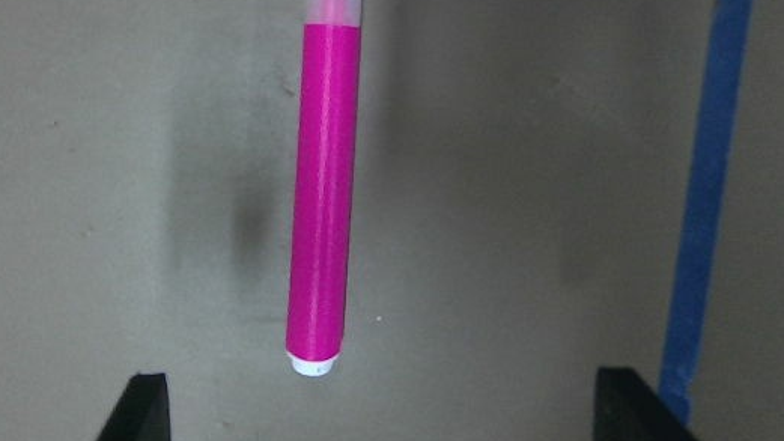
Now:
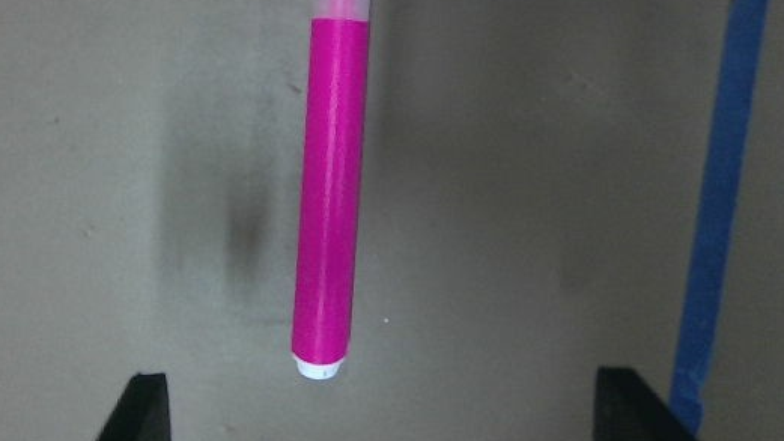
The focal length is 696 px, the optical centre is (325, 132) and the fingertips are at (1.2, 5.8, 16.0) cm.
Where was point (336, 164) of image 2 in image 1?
[328, 165]
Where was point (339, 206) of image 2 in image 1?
[331, 207]
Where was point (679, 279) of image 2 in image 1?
[667, 277]
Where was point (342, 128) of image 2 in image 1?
[334, 130]
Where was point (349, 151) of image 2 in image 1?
[341, 153]
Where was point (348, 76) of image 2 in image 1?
[339, 79]
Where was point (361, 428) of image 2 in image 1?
[356, 423]
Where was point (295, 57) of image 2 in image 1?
[289, 62]
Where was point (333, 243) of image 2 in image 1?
[326, 242]
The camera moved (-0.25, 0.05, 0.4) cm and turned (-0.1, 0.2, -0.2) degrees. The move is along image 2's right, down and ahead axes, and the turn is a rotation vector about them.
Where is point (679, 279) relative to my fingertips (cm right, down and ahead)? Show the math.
In image 1: (667, 277)
Lens distortion: small
Without the rotation = (667, 277) rotated by (0.1, -0.2, 0.2) degrees = (663, 277)
Parallax in x = 663 − 679 = -16 px
Pixels from centre = 663 − 325 = 338 px
Depth = (focal length × move right − pixels from centre × move ahead) ÷ parallax = (696 × (-0.25) − 338 × 0.4) ÷ (-16) = (-174 − 135.2) ÷ (-16) = -309.2 ÷ (-16) = 19.3 cm
Right of the camera = (x − centre x) × depth ÷ focal length = (679 − 325) × 19.3 ÷ 696 = 9.8 cm
Down from the camera = (y − centre y) × depth ÷ focal length = (279 − 132) × 19.3 ÷ 696 = 4.1 cm
Offset = (right, down, depth) − fingertips = (9.8, 4.1, 19.3) − (1.2, 5.8, 16.0) = (8.6, -1.7, 3.3) cm
Is that point where the fingertips would close? no
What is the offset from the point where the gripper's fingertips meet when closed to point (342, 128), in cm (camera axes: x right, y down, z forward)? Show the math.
In image 1: (334, 130)
Lens distortion: small
Without the rotation = (334, 130) rotated by (0.1, -0.2, 0.2) degrees = (332, 129)
Parallax in x = 332 − 342 = -10 px
Pixels from centre = 332 − 325 = 7 px
Depth = (focal length × move right − pixels from centre × move ahead) ÷ parallax = (696 × (-0.25) − 7 × 0.4) ÷ (-10) = (-174 − 2.8) ÷ (-10) = -176.8 ÷ (-10) = 17.7 cm
Right of the camera = (x − centre x) × depth ÷ focal length = (342 − 325) × 17.7 ÷ 696 = 0.4 cm
Down from the camera = (y − centre y) × depth ÷ focal length = (128 − 132) × 17.7 ÷ 696 = -0.1 cm
Offset = (right, down, depth) − fingertips = (0.4, -0.1, 17.7) − (1.2, 5.8, 16.0) = (-0.8, -5.9, 1.7) cm
Is that point where the fingertips would close? no
